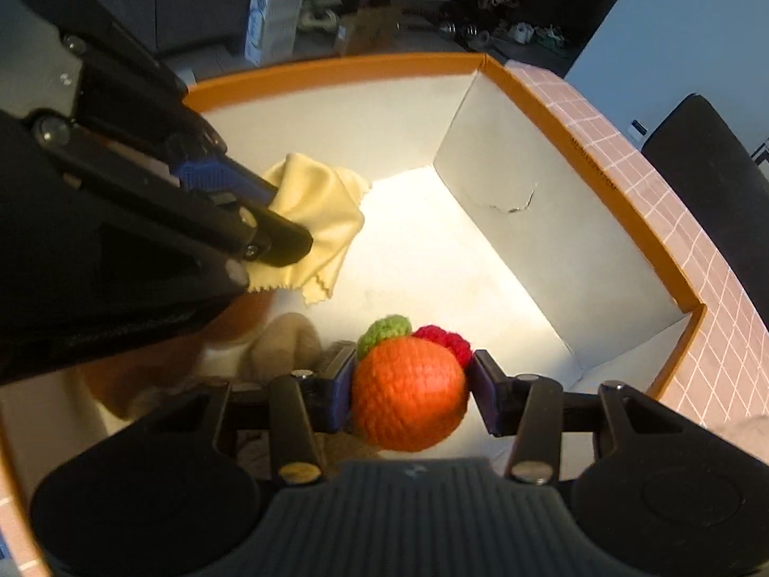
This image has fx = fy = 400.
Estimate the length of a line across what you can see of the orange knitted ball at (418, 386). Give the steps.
True span ≈ 3.6 cm
Edge pixels: (353, 376), (469, 394)
Apparent span = √((469 - 353)² + (394 - 376)²) = 117 px
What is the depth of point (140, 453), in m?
0.052
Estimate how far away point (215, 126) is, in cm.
16.2
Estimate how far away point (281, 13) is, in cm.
123.9
